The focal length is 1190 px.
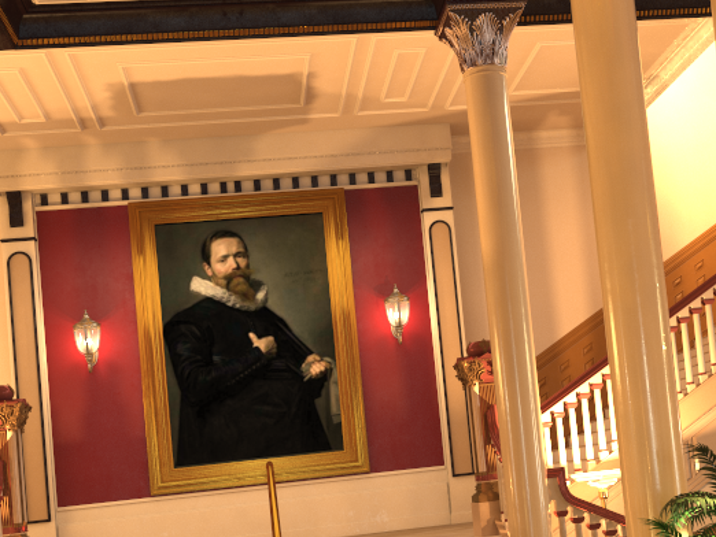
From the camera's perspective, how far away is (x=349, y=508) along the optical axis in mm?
13939

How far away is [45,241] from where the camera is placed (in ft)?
46.9

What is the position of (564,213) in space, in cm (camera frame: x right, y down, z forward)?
(263, -70, 1509)

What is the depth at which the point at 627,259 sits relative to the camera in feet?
20.9

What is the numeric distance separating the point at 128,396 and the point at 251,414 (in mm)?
1432

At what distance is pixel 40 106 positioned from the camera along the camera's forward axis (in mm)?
12694

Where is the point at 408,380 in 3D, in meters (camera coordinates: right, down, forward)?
(0.64, 1.35, 14.30)

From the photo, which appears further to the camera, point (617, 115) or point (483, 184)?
point (483, 184)

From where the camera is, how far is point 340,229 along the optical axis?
14531mm

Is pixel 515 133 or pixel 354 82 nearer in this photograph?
pixel 354 82

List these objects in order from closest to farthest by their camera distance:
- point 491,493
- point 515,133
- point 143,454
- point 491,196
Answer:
point 491,196 < point 491,493 < point 143,454 < point 515,133

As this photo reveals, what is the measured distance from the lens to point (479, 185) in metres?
9.78

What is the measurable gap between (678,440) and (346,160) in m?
8.62

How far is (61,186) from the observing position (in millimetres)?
14071

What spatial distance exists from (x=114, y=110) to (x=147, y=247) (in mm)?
1906

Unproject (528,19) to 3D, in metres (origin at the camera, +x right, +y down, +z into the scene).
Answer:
(1.46, -2.13, 10.47)

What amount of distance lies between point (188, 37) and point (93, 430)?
18.1 ft

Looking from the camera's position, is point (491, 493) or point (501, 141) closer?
point (501, 141)

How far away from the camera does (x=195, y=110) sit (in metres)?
13.2

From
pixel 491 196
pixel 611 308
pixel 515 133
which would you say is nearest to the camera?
pixel 611 308

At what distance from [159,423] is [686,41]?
7.16 m

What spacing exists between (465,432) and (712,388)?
3907mm

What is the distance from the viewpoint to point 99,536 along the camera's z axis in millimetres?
13675
